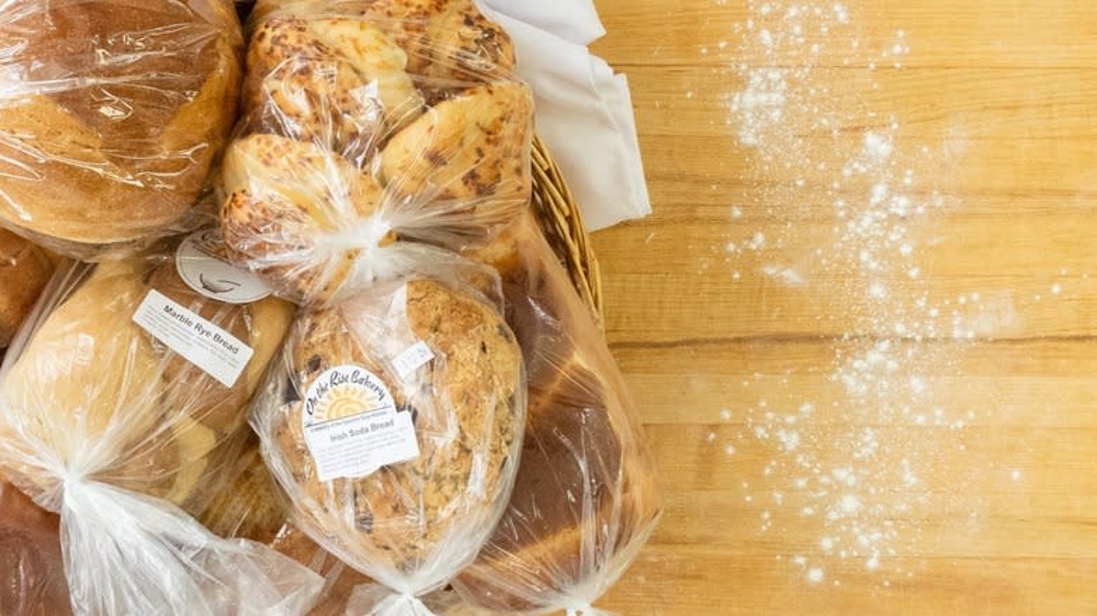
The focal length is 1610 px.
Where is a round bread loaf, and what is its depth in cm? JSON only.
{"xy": [440, 415], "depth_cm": 89.3}
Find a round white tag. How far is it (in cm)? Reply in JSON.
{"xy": [215, 270], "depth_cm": 95.6}
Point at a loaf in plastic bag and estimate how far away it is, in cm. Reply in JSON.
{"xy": [563, 452], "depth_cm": 95.6}
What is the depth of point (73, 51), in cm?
88.6
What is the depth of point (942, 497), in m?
1.18
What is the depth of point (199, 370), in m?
0.94
